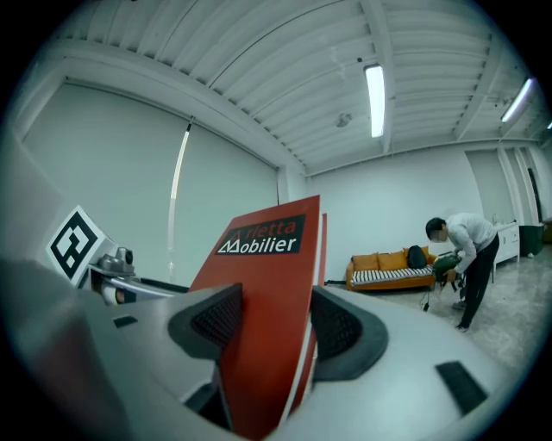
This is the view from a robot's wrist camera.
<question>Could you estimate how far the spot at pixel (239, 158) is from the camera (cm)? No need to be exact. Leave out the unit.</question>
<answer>176</answer>
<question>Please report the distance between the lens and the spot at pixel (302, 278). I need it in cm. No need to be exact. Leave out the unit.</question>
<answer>9</answer>
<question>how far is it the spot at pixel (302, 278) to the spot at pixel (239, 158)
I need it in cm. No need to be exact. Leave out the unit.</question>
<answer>202</answer>
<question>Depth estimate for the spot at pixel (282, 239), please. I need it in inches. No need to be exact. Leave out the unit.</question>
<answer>5</answer>
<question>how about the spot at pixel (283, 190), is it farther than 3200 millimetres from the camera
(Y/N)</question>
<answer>N</answer>
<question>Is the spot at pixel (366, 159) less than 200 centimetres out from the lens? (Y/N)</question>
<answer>N</answer>
